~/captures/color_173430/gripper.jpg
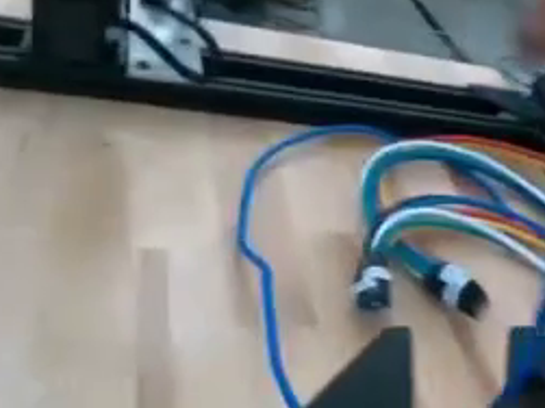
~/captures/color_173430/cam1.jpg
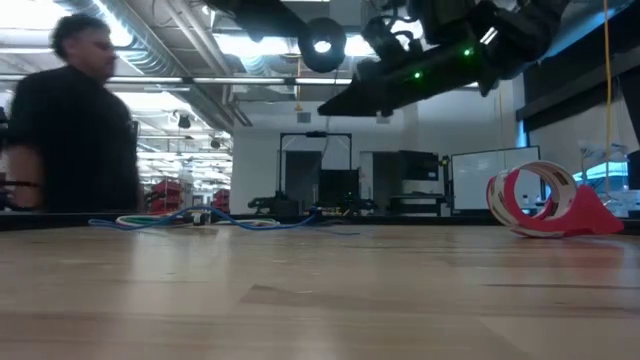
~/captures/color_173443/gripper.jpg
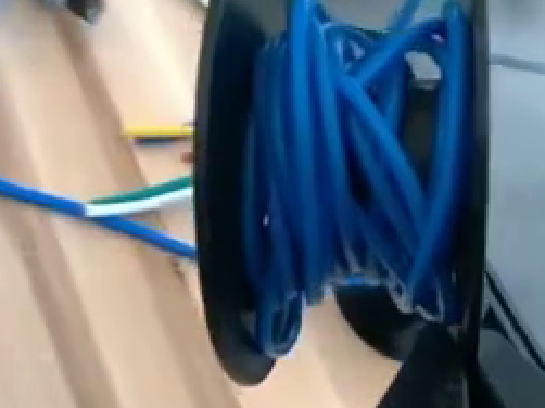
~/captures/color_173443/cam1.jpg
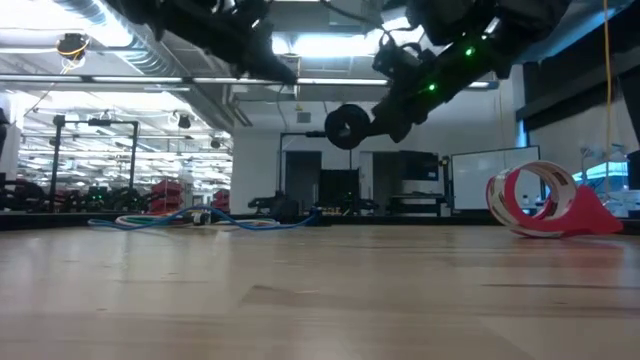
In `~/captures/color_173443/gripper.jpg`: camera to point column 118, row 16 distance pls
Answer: 15.2 inches.
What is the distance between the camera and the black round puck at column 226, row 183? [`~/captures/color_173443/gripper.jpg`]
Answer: 4.0 inches.
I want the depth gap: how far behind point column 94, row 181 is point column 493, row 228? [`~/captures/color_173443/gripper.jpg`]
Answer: 62.3 inches.
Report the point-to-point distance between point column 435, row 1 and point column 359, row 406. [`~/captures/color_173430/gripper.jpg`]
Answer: 152.4 inches.
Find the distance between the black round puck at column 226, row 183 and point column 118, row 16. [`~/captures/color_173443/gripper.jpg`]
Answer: 12.1 inches.
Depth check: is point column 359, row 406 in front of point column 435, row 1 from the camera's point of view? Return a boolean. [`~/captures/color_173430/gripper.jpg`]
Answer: True
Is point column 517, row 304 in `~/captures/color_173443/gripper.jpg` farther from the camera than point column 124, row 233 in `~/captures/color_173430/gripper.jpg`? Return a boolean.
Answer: True
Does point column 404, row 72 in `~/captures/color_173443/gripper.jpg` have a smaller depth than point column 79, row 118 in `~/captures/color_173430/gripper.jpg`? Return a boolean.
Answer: True
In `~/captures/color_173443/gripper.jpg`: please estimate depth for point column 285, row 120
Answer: 4.0 inches.
